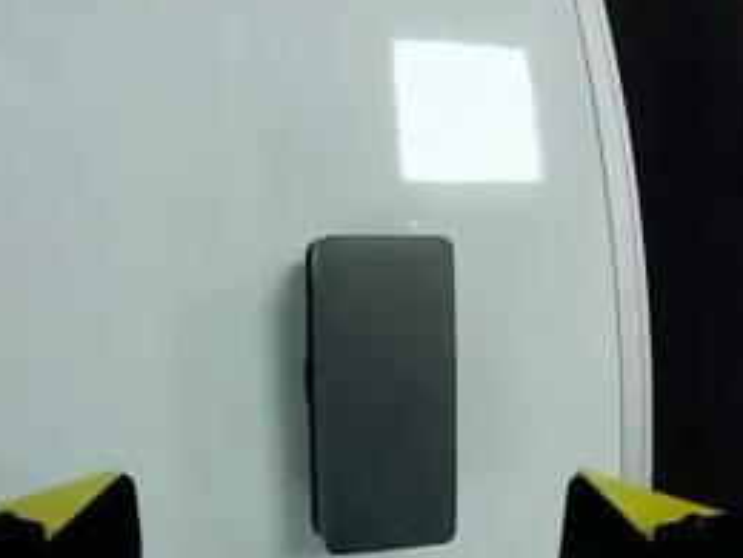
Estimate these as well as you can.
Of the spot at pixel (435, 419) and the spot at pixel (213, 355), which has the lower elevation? The spot at pixel (213, 355)
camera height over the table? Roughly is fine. Roughly 9 inches
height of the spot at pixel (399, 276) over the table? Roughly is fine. Roughly 2 inches
